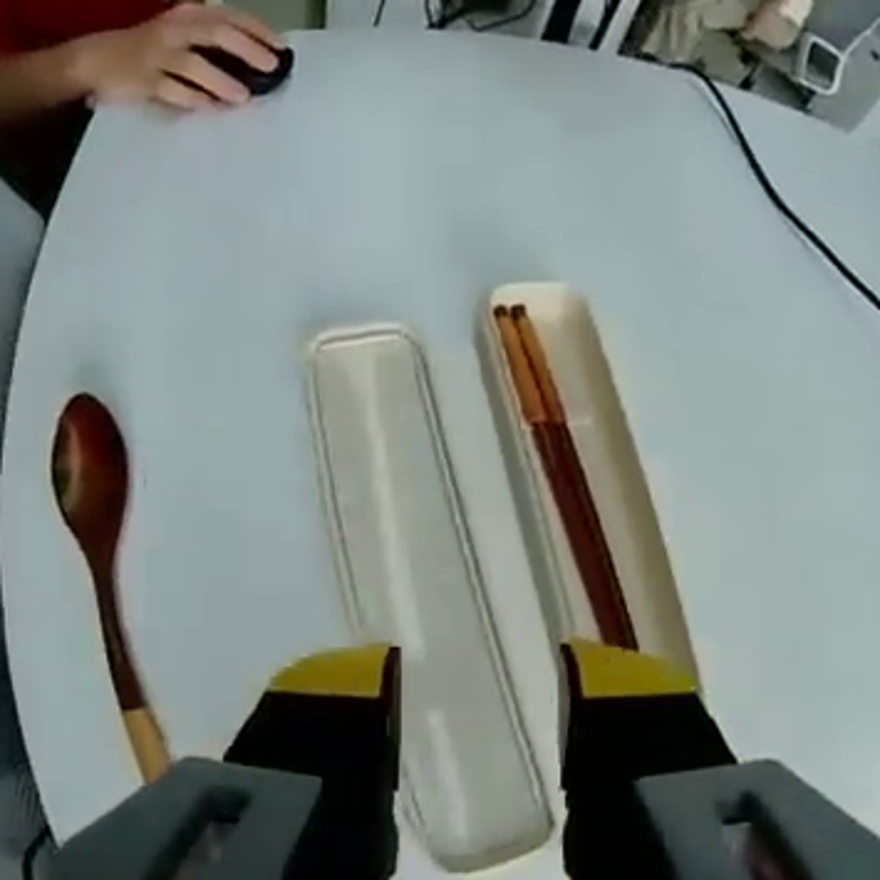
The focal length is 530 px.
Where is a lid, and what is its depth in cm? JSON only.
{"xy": [412, 578], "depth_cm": 20.2}
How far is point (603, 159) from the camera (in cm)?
34.6
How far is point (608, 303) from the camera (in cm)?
28.5
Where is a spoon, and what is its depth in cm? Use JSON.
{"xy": [102, 554], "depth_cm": 17.1}
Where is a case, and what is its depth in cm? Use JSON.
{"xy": [603, 484], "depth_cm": 22.7}
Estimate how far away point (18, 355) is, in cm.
19.9
